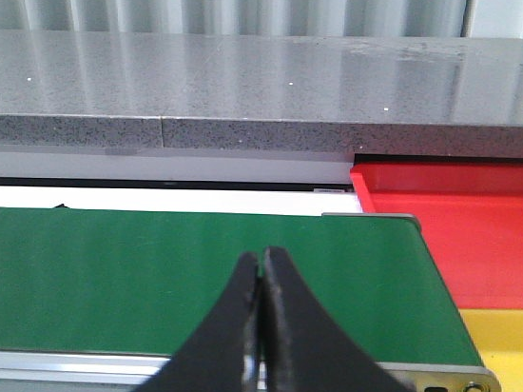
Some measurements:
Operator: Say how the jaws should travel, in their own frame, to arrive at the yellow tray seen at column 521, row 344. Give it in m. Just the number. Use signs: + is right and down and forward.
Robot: [0.181, 0.170, 0.170]
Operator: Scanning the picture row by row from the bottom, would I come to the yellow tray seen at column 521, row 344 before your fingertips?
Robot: yes
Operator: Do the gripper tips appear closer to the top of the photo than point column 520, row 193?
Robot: no
